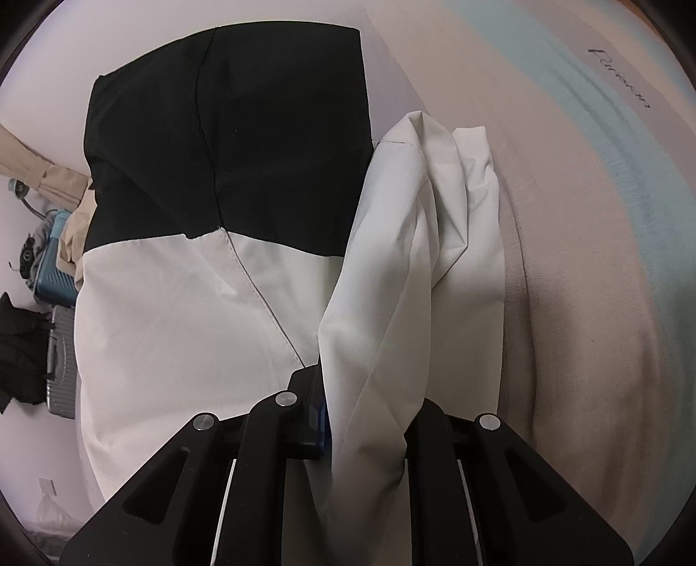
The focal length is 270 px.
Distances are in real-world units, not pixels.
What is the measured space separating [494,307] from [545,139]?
0.16 meters

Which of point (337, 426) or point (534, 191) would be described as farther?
point (534, 191)

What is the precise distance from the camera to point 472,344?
12.1cm

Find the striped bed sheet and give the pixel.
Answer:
(587,217)

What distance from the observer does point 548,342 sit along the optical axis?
0.11 metres

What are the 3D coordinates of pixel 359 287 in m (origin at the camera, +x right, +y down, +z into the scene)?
(0.004, 0.001, 0.077)

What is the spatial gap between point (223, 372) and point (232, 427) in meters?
0.09

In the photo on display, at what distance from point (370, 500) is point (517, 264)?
143mm

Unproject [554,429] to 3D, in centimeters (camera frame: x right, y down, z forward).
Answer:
(11.2, 7.7, 9.5)

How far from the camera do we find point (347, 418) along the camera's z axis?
6.5 cm

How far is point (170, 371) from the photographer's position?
14.7 cm

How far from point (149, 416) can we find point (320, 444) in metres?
0.16

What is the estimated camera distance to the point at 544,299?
0.12 meters

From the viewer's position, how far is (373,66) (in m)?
0.27

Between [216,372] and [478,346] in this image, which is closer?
[478,346]

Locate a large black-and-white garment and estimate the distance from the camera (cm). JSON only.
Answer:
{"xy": [182, 283], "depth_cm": 16.2}

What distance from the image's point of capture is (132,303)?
0.16 metres

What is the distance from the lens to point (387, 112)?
23.8 centimetres

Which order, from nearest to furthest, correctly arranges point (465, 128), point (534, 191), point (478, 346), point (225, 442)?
point (225, 442) → point (478, 346) → point (534, 191) → point (465, 128)
